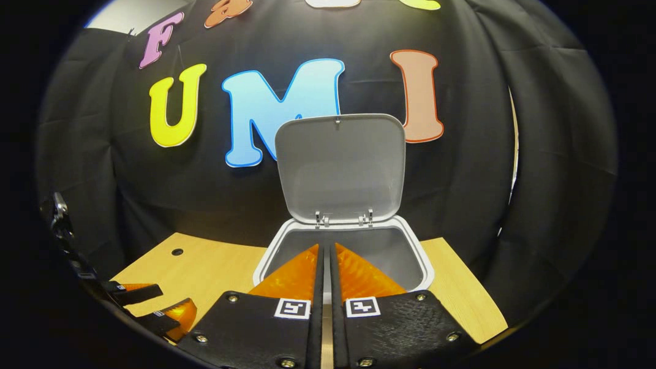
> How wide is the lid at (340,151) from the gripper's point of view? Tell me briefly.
roughly 175 mm
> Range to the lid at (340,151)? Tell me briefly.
Approximately 261 mm.
